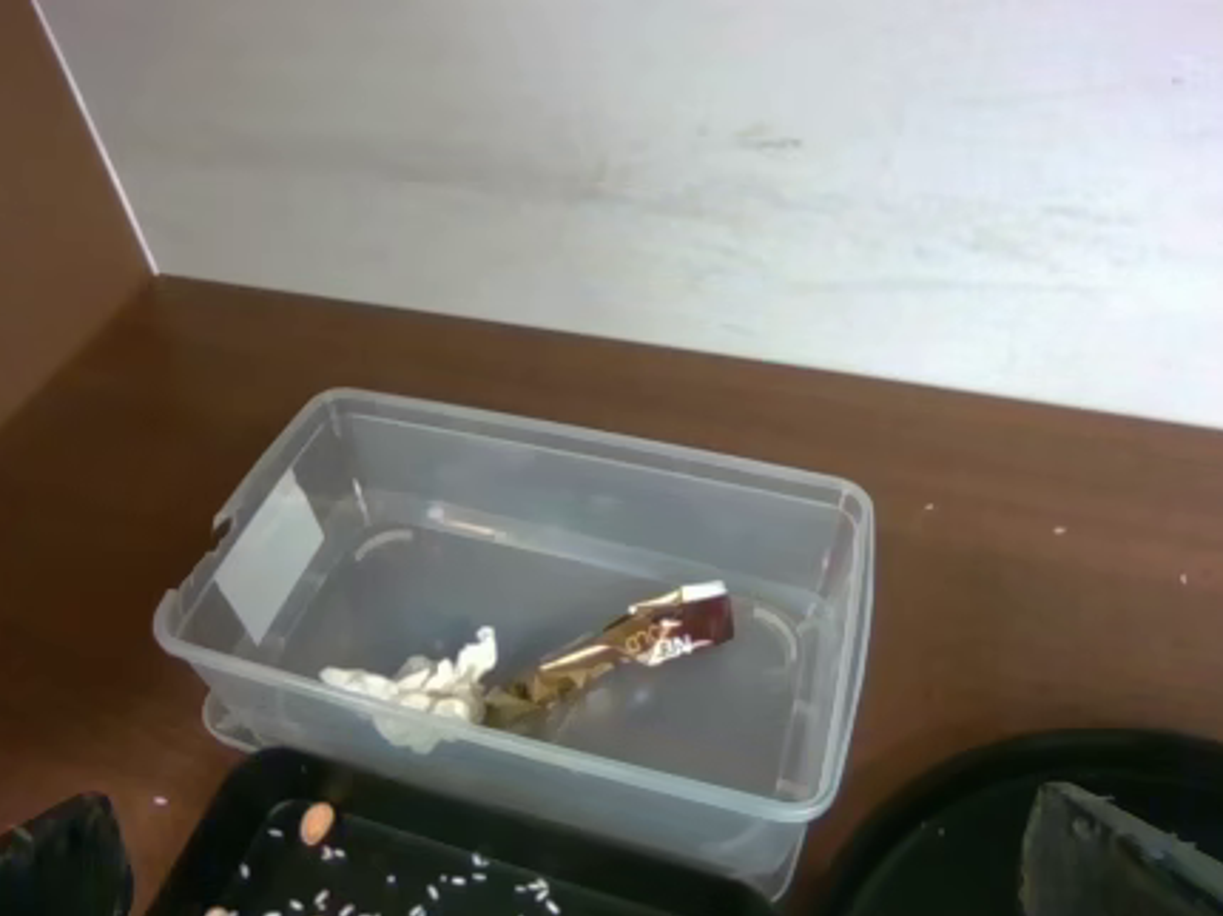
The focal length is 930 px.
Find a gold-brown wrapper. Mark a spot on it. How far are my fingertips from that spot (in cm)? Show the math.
Where the fingertips would meet: at (572, 841), depth ≈ 9.5 cm
Gold-brown wrapper: at (678, 624), depth ≈ 50.0 cm
Forward = object depth - fingertip depth = 50.0 - 9.5 = 40.5 cm
Right of the fingertips ≈ 5.3 cm
Down from the fingertips ≈ 2.6 cm
Distance = sqrt(forward^2 + right^2 + down^2) = sqrt(40.5^2 + 5.3^2 + 2.6^2) = 40.9 cm
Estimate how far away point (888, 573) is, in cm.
56.0
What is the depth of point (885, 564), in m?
0.563
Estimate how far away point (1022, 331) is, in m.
0.618
